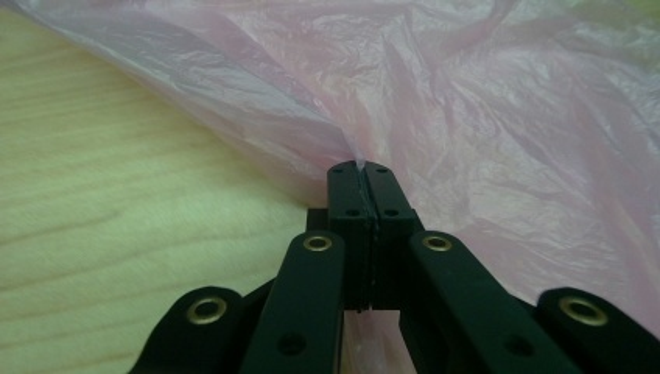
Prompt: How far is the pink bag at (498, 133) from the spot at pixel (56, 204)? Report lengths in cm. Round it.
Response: about 16 cm

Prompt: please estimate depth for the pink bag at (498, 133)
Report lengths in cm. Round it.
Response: about 13 cm

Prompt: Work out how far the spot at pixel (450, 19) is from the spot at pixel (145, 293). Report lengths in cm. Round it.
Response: about 17 cm

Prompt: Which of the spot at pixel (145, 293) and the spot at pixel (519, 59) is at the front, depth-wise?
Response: the spot at pixel (145, 293)

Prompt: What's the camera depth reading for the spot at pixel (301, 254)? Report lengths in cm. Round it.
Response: about 7 cm

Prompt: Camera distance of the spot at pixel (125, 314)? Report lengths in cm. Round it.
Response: about 9 cm

